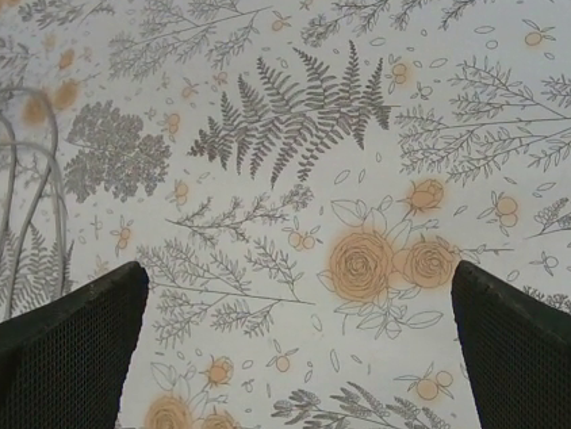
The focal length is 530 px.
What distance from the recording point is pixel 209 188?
38.5cm

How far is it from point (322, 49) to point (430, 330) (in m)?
0.198

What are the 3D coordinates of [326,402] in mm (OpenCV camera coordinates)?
(24, 109, 308)

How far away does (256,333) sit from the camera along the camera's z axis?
34.1 cm

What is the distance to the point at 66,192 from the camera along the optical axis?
0.462 meters

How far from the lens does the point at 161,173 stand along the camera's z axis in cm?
41.1

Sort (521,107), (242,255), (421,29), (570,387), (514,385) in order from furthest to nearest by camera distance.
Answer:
(242,255) > (421,29) > (521,107) > (514,385) > (570,387)

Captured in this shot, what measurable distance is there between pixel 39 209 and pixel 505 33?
399 mm

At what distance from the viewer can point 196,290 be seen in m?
0.371

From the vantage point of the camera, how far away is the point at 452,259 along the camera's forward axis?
290 millimetres

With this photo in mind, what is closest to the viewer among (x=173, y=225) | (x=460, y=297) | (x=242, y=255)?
(x=460, y=297)

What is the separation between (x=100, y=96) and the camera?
467 mm

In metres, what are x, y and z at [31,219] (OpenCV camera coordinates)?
(-0.225, 0.005, 0.477)

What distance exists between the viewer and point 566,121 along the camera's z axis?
27.5 cm

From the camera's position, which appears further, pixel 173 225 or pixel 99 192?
pixel 99 192

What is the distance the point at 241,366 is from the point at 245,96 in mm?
188

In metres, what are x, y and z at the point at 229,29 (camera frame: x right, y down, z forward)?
(-0.043, -0.143, 0.408)

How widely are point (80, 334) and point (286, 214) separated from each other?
247 mm

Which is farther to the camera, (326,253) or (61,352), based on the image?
(326,253)

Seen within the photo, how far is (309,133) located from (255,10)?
0.387 ft

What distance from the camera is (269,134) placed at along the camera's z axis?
0.368 meters

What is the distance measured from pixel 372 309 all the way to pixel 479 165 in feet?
0.332

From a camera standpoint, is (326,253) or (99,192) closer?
(326,253)
